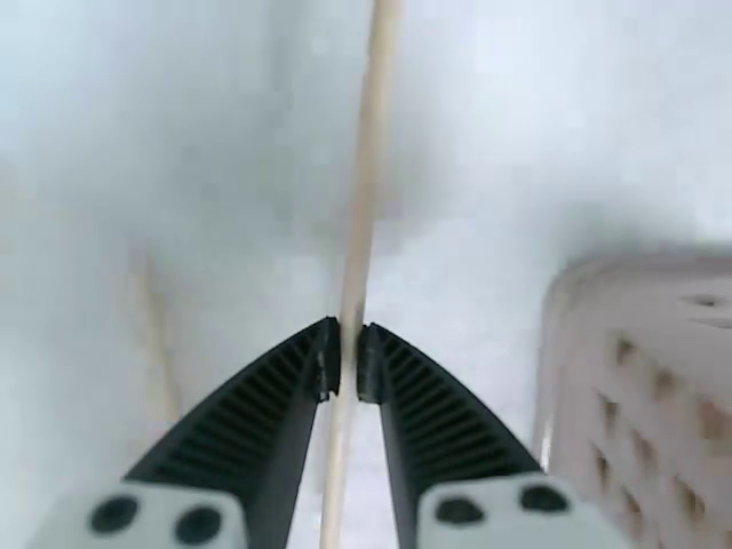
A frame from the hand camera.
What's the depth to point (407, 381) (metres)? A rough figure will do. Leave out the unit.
0.11
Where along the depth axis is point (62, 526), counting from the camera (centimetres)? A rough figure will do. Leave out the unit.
7
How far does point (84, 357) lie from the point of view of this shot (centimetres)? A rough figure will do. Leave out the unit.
15
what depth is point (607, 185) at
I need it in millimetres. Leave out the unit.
150
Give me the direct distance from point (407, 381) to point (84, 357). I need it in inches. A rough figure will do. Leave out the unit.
4
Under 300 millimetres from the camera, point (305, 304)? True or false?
True.
